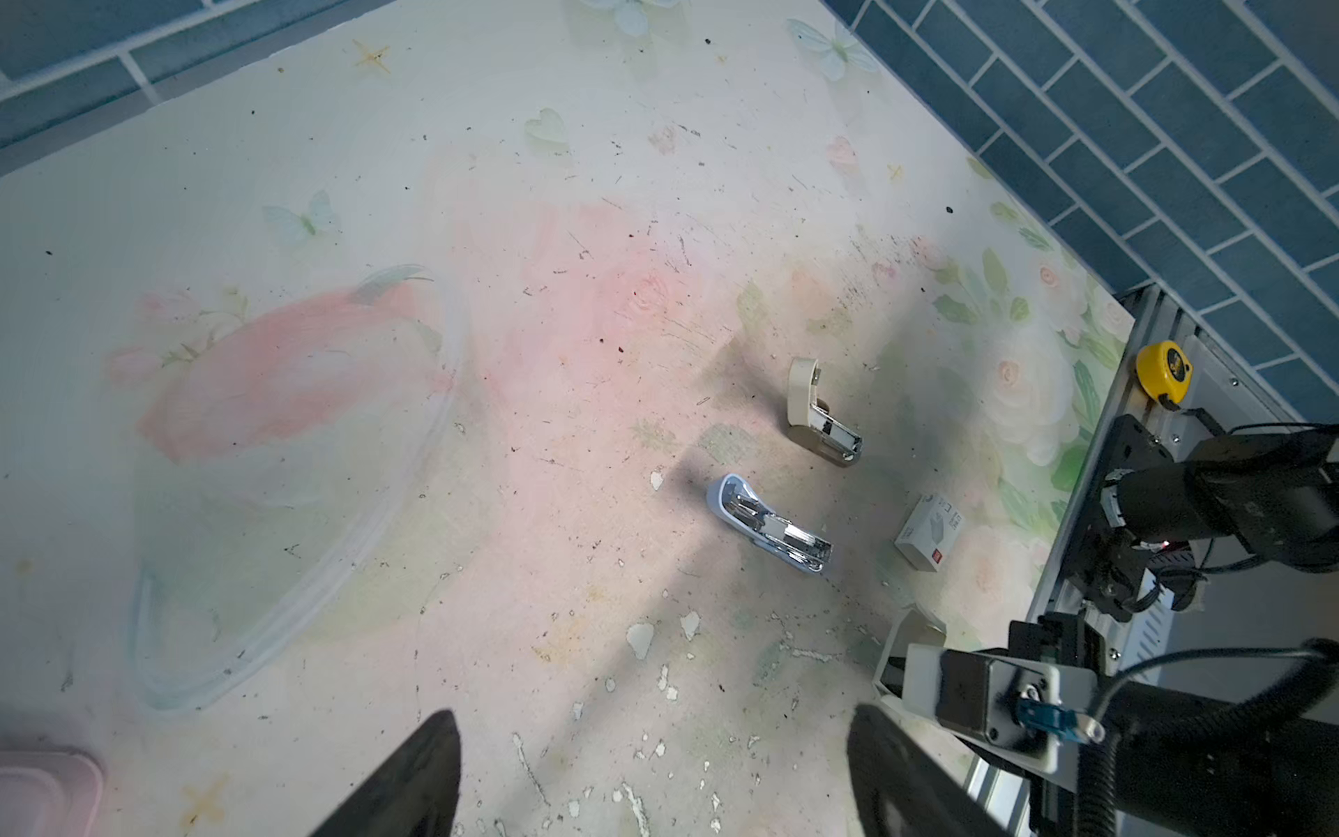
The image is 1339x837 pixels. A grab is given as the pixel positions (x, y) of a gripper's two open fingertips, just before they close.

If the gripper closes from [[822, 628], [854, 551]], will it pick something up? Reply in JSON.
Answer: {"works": false, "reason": "misses"}

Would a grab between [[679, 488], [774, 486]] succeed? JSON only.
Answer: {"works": true}

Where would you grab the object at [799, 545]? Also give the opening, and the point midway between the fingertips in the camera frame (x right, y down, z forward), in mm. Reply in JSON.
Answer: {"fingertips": [[738, 559], [764, 482]], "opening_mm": 58, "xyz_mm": [72, 44, 339]}

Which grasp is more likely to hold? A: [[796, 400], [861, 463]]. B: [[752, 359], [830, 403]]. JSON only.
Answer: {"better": "B", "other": "finger_hits_object"}

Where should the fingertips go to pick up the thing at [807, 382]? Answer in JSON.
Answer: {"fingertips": [[811, 465], [831, 391]]}

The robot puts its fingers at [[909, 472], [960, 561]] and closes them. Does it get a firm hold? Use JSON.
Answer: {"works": true}

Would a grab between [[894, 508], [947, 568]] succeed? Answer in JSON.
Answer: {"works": true}

